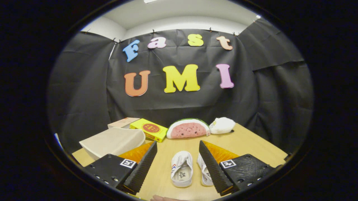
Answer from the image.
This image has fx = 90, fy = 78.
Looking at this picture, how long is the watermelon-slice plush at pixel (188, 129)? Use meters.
I make the watermelon-slice plush at pixel (188, 129) about 0.269 m.
